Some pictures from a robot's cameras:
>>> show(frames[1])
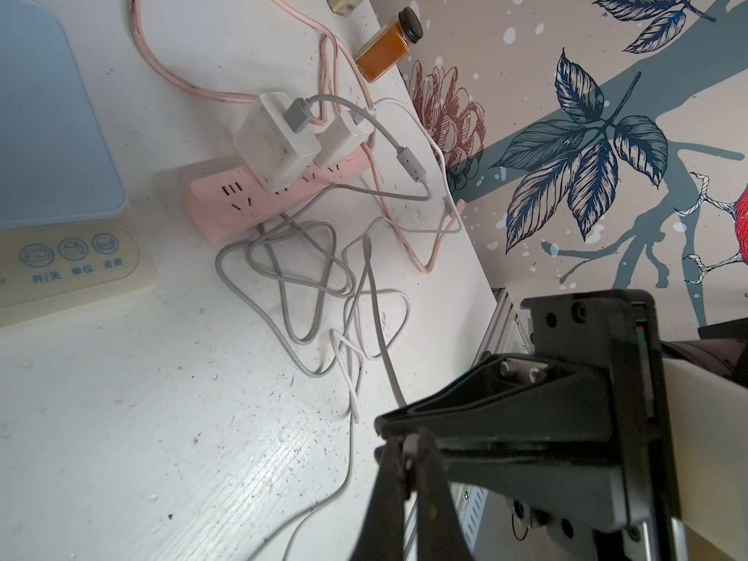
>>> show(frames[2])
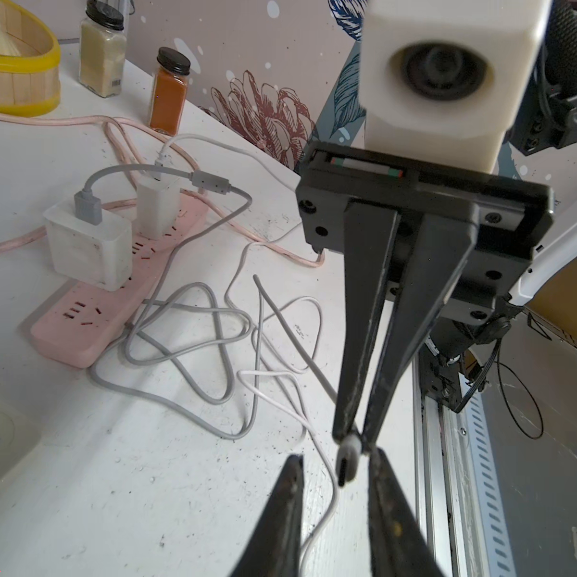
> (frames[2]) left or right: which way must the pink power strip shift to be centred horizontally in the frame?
Right
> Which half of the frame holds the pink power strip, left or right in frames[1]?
Left
